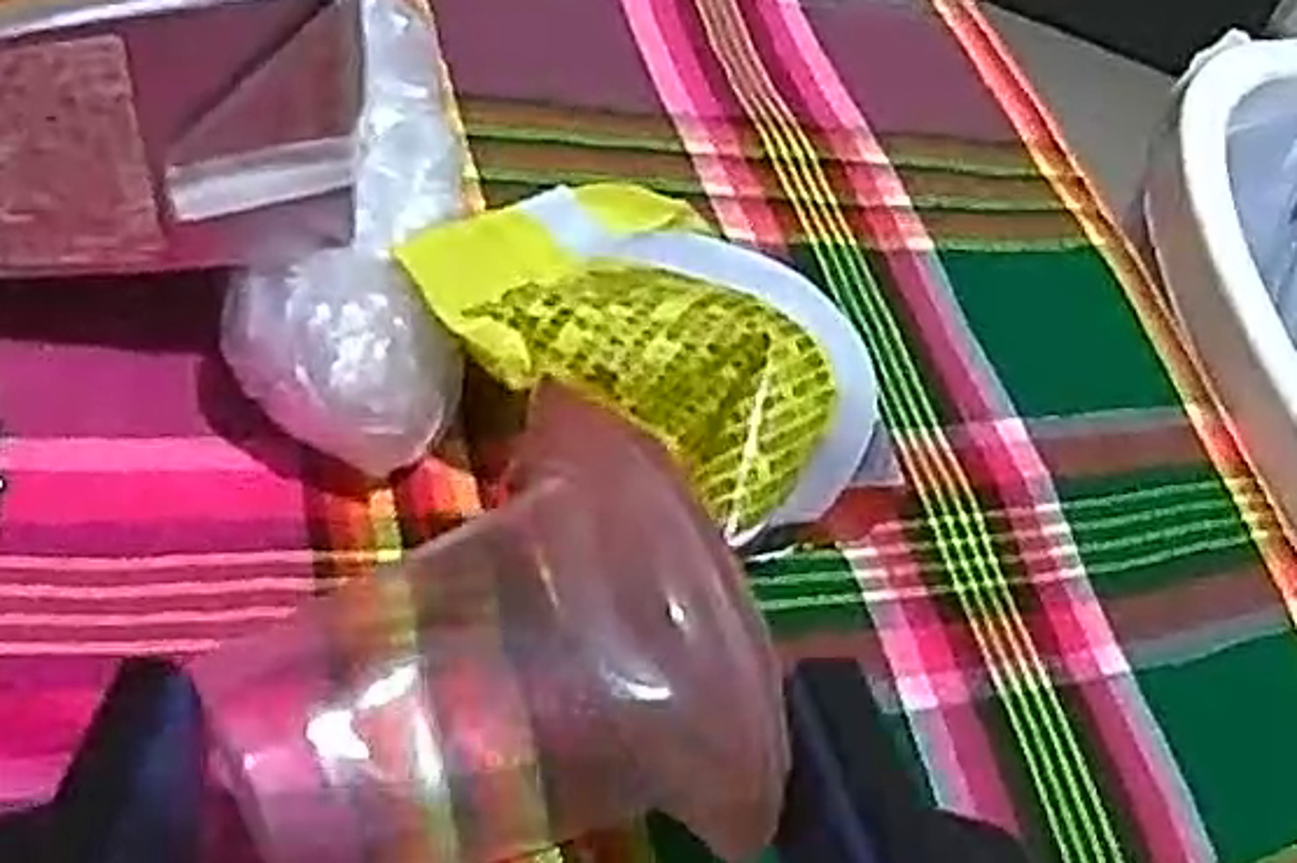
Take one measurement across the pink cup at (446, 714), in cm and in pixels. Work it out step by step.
Real size: about 4.6 cm
Opposite edges: (243, 805), (742, 583)
Size in the image = sqrt((742 - 243)^2 + (805 - 583)^2) = 546 px
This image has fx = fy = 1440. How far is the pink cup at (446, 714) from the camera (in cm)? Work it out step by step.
Depth = focal length * real size / size in the image = 1440 * 4.6 / 546 = 12.1 cm
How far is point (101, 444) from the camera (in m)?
0.154
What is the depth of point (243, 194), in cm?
13.9
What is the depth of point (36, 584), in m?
0.140
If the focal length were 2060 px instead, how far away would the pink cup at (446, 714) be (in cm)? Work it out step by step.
Depth = focal length * real size / size in the image = 2060 * 4.6 / 546 = 17.4 cm
